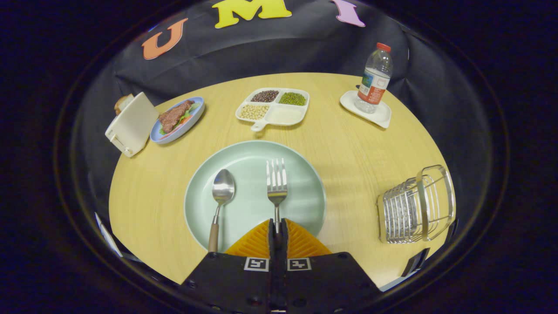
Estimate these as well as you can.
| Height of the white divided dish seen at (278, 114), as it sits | 2.0 cm |
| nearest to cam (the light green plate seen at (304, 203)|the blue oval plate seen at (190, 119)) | the light green plate |
